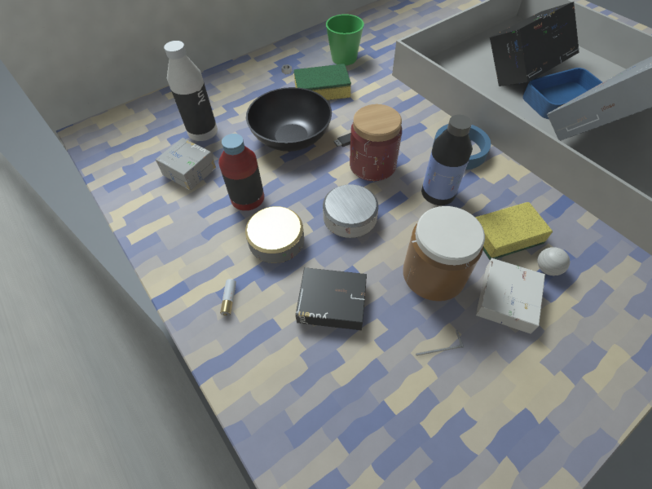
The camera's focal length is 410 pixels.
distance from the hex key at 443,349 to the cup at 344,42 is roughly 63.7 centimetres
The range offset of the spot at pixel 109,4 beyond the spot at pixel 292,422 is 28.4 centimetres.
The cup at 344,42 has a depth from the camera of 82.9 centimetres.
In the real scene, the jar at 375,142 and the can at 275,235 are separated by 20.7 centimetres, point to point.
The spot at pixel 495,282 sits 54.5 centimetres from the camera.
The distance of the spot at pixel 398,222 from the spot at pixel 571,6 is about 57.2 centimetres.
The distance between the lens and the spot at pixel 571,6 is 78.1 centimetres.
